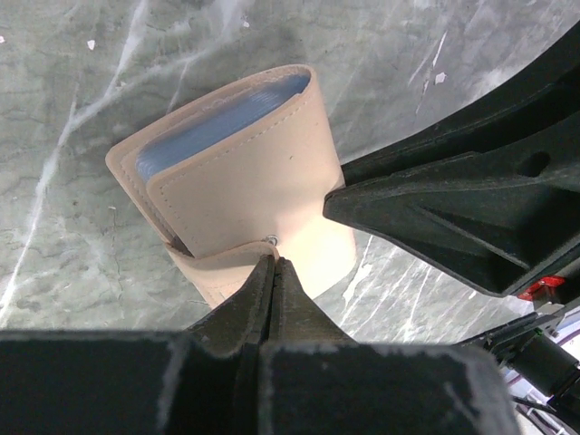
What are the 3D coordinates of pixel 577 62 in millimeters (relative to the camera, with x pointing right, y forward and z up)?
(87, 116, 46)

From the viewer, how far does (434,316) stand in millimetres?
353

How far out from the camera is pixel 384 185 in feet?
0.485

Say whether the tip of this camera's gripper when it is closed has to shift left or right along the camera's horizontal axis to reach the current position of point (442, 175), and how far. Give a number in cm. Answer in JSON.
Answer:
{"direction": "right", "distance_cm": 5.7}

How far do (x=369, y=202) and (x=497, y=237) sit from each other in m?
0.050

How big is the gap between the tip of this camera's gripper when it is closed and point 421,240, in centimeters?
6.2

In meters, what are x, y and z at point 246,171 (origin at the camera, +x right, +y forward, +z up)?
(-0.015, 0.138, 0.016)

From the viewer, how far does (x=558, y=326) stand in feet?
2.034

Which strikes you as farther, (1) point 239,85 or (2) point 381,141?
(2) point 381,141

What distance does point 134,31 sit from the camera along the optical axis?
0.125m

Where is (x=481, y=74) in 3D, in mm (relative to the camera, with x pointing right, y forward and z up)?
(109, 219, 81)

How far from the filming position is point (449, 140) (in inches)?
5.62

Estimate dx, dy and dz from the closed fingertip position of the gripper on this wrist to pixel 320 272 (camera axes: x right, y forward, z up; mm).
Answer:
(19, 41, -8)

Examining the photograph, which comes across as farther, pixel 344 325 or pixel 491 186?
pixel 344 325

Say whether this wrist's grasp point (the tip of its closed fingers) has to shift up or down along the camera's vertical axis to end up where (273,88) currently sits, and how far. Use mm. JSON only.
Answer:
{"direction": "up", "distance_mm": 63}

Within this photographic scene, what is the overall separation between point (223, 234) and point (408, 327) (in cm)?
24.4

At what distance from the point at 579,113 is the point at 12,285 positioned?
0.196 metres

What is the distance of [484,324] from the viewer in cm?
43.4

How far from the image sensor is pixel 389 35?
174 mm

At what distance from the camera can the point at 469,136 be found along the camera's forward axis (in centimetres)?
13.9

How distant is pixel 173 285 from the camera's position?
18.3 cm

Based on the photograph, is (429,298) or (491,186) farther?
(429,298)

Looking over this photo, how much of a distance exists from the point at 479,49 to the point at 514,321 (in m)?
0.399

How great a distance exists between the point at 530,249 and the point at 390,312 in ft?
0.580

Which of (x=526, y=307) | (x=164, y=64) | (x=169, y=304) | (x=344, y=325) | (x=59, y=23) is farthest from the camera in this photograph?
(x=526, y=307)

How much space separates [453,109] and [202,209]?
16.1 cm

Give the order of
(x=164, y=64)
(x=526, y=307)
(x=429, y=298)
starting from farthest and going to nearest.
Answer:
1. (x=526, y=307)
2. (x=429, y=298)
3. (x=164, y=64)
